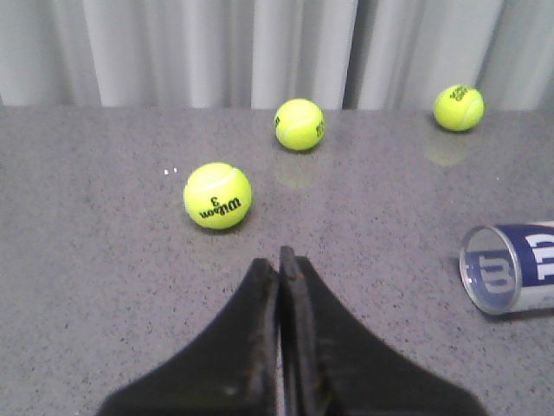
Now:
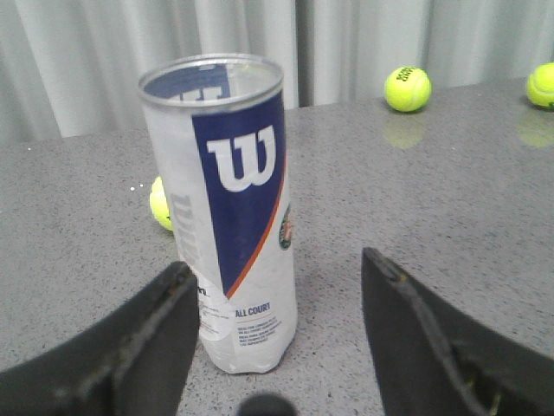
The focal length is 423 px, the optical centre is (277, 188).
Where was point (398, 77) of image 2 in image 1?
[452, 96]
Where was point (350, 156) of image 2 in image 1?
[388, 171]
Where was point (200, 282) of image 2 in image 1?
hidden
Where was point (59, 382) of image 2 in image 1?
on the gripper
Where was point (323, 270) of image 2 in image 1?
[347, 292]
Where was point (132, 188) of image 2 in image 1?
[166, 172]
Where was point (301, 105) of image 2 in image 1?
[344, 107]
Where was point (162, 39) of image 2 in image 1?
[214, 21]
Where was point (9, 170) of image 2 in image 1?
[48, 133]
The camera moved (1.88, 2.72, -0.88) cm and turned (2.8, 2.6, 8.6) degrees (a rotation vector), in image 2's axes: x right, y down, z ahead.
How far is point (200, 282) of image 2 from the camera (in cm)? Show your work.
In image 1: hidden, so can't triangulate
Estimated depth ≈ 25.6 cm
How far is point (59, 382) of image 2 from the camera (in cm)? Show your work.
In image 1: it moves with the camera, so can't triangulate
Estimated depth ≈ 6.4 cm
